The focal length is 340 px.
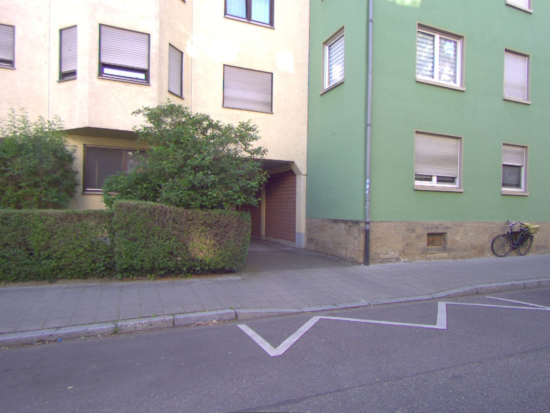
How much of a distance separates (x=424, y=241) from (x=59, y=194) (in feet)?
32.1

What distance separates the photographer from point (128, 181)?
744 cm

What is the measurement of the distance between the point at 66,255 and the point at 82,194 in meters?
3.30

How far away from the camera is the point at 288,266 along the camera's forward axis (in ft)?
27.3

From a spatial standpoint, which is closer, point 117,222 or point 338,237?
point 117,222

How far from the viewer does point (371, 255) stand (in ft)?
30.2

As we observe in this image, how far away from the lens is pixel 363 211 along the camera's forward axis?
902cm

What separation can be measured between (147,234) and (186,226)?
0.75 meters

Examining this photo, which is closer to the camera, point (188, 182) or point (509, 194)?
point (188, 182)

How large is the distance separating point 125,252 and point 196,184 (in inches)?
75.2

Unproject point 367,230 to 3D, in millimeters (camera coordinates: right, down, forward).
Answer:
(2475, 606, 9159)

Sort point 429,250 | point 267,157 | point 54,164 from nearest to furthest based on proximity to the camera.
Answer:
point 54,164
point 429,250
point 267,157

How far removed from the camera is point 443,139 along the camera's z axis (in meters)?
10.4

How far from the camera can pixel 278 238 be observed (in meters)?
13.2

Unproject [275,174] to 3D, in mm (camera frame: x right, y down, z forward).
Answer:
(28, -1236, 13576)

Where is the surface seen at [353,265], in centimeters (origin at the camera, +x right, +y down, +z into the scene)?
(201, 144, 869)

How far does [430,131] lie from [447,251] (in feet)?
11.5

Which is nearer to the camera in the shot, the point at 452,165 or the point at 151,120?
the point at 151,120

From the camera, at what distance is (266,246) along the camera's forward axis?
1161 cm

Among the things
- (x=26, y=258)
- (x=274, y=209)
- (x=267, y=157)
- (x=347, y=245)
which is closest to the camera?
(x=26, y=258)

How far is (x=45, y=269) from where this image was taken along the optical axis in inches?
240

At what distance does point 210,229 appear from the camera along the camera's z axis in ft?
22.8

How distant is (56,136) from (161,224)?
14.2 feet
